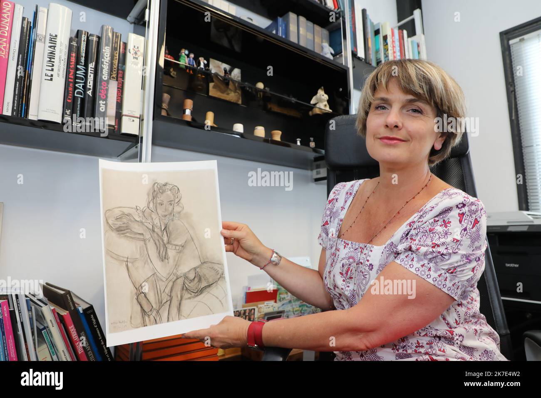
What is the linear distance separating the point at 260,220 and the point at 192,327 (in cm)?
93

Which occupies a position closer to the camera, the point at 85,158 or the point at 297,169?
the point at 85,158

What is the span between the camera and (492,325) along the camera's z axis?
938 mm

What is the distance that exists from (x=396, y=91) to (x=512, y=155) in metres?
1.69

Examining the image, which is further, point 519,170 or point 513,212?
point 519,170

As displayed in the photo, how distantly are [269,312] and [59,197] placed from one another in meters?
0.95

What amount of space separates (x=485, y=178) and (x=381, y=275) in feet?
6.28

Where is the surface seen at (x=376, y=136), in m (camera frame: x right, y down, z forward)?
(0.30, -0.18, 0.94)

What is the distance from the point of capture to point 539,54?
81.7 inches

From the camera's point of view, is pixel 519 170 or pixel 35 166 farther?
pixel 519 170

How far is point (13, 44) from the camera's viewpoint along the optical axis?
98 cm

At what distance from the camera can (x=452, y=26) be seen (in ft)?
8.03

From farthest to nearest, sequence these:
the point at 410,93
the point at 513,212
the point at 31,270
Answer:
the point at 513,212
the point at 31,270
the point at 410,93

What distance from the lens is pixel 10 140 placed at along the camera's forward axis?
1132 millimetres

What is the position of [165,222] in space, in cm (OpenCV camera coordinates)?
(-29, 6, 90)

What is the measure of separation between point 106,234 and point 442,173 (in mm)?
1038

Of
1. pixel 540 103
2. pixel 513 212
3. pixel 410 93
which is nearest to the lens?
pixel 410 93

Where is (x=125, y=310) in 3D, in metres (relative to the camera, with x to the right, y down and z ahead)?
(-0.34, 0.26, 0.77)

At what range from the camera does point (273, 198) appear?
179 centimetres

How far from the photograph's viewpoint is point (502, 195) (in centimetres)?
214

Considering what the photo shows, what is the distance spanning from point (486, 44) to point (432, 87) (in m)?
1.90

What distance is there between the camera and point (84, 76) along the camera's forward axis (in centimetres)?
108

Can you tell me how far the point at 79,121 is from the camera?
41.8 inches
